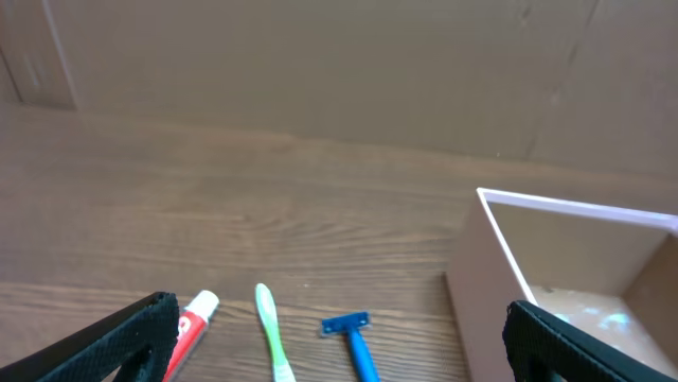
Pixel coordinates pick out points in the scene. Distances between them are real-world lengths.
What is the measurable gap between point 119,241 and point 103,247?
0.014 m

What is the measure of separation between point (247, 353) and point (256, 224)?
6.19 inches

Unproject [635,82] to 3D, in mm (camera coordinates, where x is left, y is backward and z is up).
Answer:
(-486, -560, 180)

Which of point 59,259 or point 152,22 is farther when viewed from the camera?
point 152,22

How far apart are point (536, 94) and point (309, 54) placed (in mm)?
381

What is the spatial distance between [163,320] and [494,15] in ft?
1.910

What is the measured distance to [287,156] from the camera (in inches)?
21.04

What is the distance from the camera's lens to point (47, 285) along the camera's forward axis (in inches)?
11.21

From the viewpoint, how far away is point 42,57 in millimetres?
539

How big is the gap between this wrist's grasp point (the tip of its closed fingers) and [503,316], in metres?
0.173

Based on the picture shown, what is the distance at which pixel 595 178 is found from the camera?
59.6 centimetres

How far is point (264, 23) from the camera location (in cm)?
51.2

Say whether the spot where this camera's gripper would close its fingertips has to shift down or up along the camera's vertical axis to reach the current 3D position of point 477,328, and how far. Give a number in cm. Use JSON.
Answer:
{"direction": "down", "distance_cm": 7.0}

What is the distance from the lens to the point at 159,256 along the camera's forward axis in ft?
1.077

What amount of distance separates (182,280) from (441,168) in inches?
16.38

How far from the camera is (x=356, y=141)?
61.2 centimetres

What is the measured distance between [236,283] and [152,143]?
0.325 meters

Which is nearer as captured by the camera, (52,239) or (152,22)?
(52,239)

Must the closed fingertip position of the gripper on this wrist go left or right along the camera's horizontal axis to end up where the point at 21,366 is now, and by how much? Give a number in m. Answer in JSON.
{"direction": "left", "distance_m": 0.052}

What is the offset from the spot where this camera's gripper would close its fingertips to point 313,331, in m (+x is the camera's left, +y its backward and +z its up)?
(0.021, -0.183, -0.079)

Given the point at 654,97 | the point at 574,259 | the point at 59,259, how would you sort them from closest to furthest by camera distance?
1. the point at 59,259
2. the point at 574,259
3. the point at 654,97

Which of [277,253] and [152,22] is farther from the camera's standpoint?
[152,22]

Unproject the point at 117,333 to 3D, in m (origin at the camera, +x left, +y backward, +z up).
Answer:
(0.046, -0.070, -0.029)

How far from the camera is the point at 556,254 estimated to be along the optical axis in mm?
329

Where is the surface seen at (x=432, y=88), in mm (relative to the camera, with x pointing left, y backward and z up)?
(-153, -565, 170)

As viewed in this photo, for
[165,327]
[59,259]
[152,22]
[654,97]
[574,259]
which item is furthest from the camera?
[654,97]

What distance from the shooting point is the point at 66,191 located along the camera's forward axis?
39.7 centimetres
